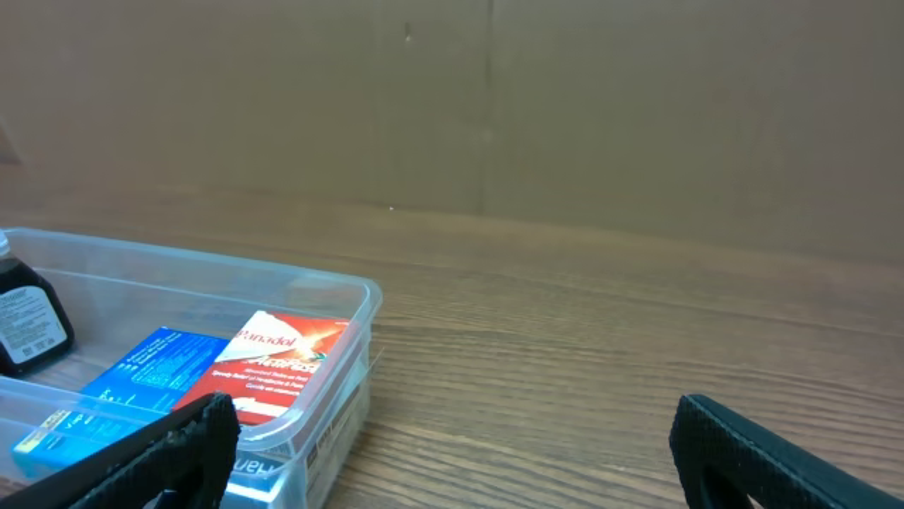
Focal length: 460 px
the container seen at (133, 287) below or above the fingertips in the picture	above
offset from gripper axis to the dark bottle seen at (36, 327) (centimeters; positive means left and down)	[32, 12]
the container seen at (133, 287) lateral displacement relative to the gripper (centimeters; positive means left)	24
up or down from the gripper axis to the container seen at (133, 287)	down
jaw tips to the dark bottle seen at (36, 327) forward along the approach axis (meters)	0.22
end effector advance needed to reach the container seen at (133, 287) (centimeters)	23
